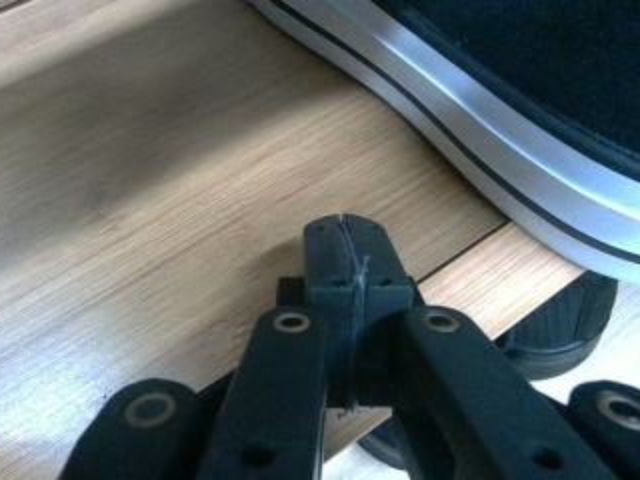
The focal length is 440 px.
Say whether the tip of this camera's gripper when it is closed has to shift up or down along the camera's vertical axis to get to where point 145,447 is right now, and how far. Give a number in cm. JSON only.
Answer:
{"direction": "down", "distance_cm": 1.6}

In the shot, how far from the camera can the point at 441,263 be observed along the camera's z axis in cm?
11.2

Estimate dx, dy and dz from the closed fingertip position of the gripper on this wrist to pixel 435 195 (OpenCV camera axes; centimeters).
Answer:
(2.8, -2.0, 0.9)

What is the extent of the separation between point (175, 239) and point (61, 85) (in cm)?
8.2

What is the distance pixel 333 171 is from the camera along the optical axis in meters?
0.129

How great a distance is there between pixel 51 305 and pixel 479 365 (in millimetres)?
106

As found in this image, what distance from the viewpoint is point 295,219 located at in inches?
4.79

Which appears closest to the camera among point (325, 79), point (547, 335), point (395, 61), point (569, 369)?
point (395, 61)

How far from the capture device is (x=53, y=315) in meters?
0.111

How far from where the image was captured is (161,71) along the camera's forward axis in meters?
0.151

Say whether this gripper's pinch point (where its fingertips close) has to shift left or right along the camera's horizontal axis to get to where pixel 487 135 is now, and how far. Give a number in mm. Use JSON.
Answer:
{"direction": "right", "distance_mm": 38}

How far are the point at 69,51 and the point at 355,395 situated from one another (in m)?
0.162

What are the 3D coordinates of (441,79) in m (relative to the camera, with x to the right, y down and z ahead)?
(0.032, -0.043, 0.118)

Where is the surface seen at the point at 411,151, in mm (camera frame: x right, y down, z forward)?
(27, -27, 131)

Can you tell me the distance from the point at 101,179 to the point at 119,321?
0.048 metres

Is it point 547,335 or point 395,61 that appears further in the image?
point 547,335

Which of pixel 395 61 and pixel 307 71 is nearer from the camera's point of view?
pixel 395 61

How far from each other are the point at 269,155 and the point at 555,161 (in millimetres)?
77

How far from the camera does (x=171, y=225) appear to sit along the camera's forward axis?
0.122 meters

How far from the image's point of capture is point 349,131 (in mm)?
135

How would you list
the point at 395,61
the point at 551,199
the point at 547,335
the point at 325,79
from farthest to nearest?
the point at 547,335, the point at 325,79, the point at 395,61, the point at 551,199

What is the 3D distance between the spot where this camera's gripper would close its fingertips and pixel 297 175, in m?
0.032

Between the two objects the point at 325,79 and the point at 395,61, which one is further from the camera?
the point at 325,79

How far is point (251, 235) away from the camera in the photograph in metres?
0.120

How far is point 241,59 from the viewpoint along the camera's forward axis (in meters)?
0.153

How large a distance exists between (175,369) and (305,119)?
8.4cm

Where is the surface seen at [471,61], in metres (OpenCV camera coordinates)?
(0.038, -0.046, 0.112)
